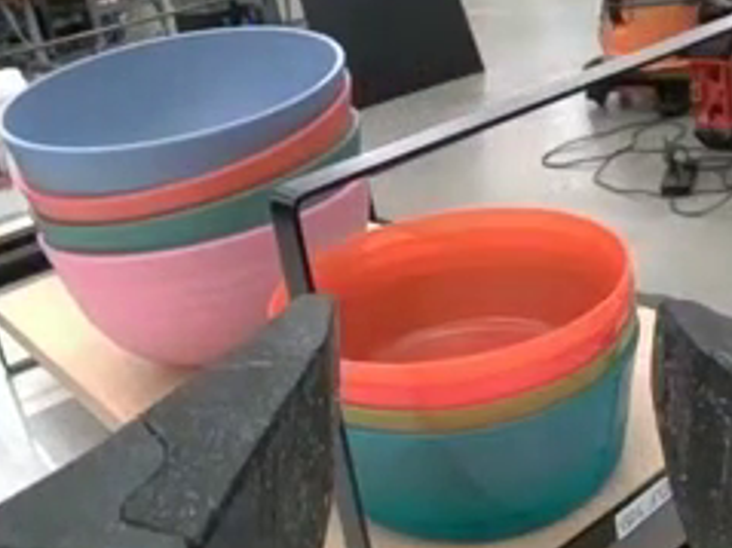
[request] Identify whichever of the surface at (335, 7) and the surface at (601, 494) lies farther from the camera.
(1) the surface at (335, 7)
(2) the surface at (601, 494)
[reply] (1) the surface at (335, 7)
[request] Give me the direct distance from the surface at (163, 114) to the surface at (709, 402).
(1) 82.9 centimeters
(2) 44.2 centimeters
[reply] (2) 44.2 centimeters
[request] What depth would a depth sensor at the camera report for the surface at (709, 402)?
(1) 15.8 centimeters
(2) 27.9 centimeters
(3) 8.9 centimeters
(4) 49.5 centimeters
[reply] (3) 8.9 centimeters
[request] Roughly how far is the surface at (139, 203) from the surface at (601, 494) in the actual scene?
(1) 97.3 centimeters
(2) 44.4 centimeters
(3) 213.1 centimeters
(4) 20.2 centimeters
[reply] (4) 20.2 centimeters
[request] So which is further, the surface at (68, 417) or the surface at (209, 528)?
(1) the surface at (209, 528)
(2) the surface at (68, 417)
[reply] (2) the surface at (68, 417)
